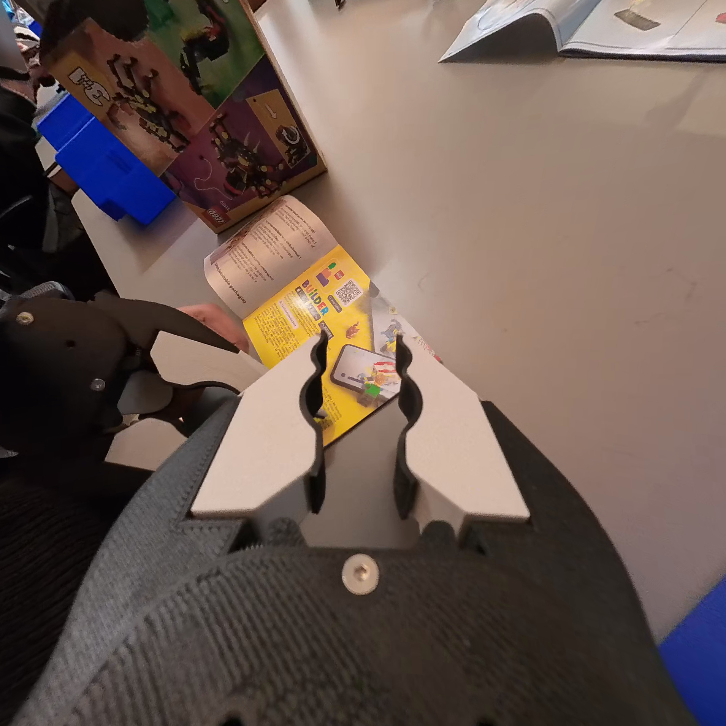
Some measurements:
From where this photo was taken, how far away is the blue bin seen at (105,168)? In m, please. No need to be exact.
about 0.35 m

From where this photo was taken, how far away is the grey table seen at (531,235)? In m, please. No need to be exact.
about 0.20 m

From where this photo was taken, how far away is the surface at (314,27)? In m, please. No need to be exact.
about 0.46 m

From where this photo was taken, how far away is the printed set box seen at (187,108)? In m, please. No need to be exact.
about 0.24 m

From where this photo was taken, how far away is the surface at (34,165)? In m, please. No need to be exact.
about 0.76 m

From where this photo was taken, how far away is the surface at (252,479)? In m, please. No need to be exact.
about 0.07 m

